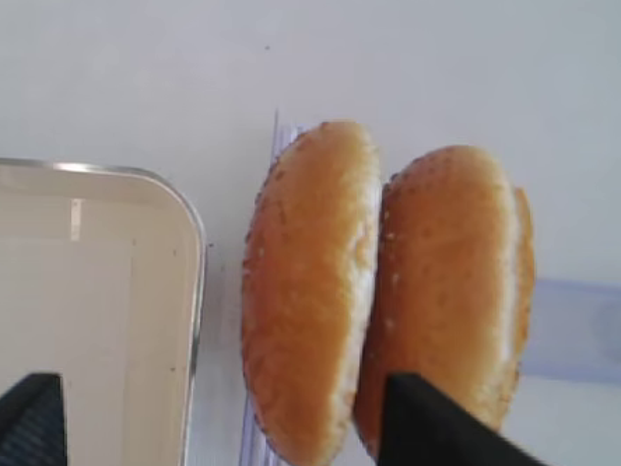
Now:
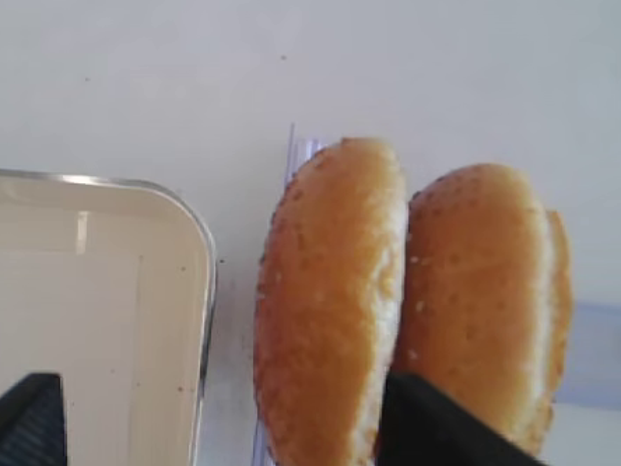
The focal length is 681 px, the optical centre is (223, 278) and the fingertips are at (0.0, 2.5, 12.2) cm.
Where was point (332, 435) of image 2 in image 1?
[313, 399]
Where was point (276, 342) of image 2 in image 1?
[260, 313]
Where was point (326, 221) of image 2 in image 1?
[305, 198]
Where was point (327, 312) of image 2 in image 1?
[307, 282]
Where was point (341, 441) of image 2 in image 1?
[323, 404]
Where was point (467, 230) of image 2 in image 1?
[439, 206]
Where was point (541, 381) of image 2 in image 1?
[508, 345]
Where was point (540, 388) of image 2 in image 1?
[507, 351]
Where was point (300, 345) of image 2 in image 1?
[282, 314]
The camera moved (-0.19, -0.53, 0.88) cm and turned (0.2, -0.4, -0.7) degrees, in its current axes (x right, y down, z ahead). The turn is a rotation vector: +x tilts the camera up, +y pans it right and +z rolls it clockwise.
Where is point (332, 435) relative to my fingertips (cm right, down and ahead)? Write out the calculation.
Match in image 1: (313, 399)
Lens distortion: small
Corrected for the turn = (313, 399) rotated by (-0.2, 0.4, 0.7) degrees = (316, 403)
Disparity in y = 403 - 435 = -32 px
Pixels from centre = 403 - 278 = 125 px
Depth = (focal length × move down - pixels from centre × move ahead) / disparity = (681 × (-0.53) - 125 × 0.88) / (-32) = (-360.93 - 110) / (-32) = -470.93 / (-32) = 14.7 cm
Right of the camera = (x - centre x) × depth / focal length = (332 - 223) × 14.7 / 681 = 2.4 cm
Down from the camera = (y - centre y) × depth / focal length = (435 - 278) × 14.7 / 681 = 3.4 cm
From the fingertips = (right, down, depth) - fingertips = (2.4, 3.4, 14.7) - (0.0, 2.5, 12.2) = (2.4, 0.9, 2.5) cm
Would the fingertips close on that exact spot? no
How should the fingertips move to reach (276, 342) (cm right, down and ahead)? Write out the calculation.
Match in image 1: (260, 313)
Lens distortion: small
Corrected for the turn = (260, 313) rotated by (-0.2, 0.4, 0.7) degrees = (264, 316)
Disparity in y = 316 - 342 = -26 px
Pixels from centre = 316 - 278 = 38 px
Depth = (focal length × move down - pixels from centre × move ahead) / disparity = (681 × (-0.53) - 38 × 0.88) / (-26) = (-360.93 - 33.44) / (-26) = -394.37 / (-26) = 15.2 cm
Right of the camera = (x - centre x) × depth / focal length = (276 - 223) × 15.2 / 681 = 1.2 cm
Down from the camera = (y - centre y) × depth / focal length = (342 - 278) × 15.2 / 681 = 1.4 cm
From the fingertips = (right, down, depth) - fingertips = (1.2, 1.4, 15.2) - (0.0, 2.5, 12.2) = (1.2, -1.1, 3.0) cm
Would the fingertips close on that exact spot? no
